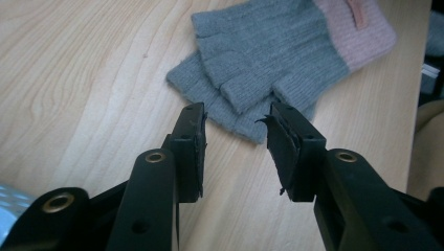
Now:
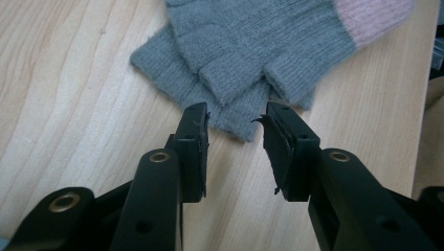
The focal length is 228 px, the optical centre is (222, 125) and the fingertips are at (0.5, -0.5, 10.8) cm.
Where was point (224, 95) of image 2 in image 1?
[240, 105]
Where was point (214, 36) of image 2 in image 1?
[233, 60]
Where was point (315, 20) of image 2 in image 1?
[314, 48]
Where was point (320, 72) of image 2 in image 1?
[320, 89]
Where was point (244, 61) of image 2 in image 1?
[257, 79]
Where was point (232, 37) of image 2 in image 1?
[248, 60]
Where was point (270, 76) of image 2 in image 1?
[278, 92]
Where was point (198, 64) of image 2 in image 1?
[220, 81]
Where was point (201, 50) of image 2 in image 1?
[222, 71]
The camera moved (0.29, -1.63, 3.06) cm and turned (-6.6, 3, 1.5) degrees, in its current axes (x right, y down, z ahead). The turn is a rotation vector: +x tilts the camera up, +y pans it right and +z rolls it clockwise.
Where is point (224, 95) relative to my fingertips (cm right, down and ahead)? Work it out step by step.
In image 1: (240, 105)
Lens distortion: small
Corrected for the turn = (240, 105) rotated by (6.6, -3, -1.5) degrees = (227, 78)
Parallax in y = 78 - 95 = -17 px
Pixels from centre = 78 - 125 = -47 px
Depth = (focal length · move down - pixels from centre · move ahead) / parallax = (228 · (-1.63) - (-47) · 3.06) / (-17) = (-371.64 - (-143.82)) / (-17) = -227.82 / (-17) = 13.4 cm
Right of the camera = (x - centre x) · depth / focal length = (224 - 222) · 13.4 / 228 = 0.1 cm
Down from the camera = (y - centre y) · depth / focal length = (95 - 125) · 13.4 / 228 = -1.8 cm
From the fingertips = (right, down, depth) - fingertips = (0.1, -1.8, 13.4) - (0.5, -0.5, 10.8) = (-0.4, -1.3, 2.6) cm
Between the fingers? no
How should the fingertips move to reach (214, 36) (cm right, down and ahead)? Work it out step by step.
In image 1: (233, 60)
Lens distortion: small
Corrected for the turn = (233, 60) rotated by (6.6, -3, -1.5) degrees = (219, 30)
Parallax in y = 30 - 36 = -6 px, too small to triangulate
Depth by eye ≈ 15.1 cm
Right of the camera = (x - centre x) · depth / focal length = (214 - 222) · 15.1 / 228 = -0.5 cm
Down from the camera = (y - centre y) · depth / focal length = (36 - 125) · 15.1 / 228 = -5.9 cm
From the fingertips = (right, down, depth) - fingertips = (-0.5, -5.9, 15.1) - (0.5, -0.5, 10.8) = (-1.0, -5.4, 4.3) cm
Between the fingers? no
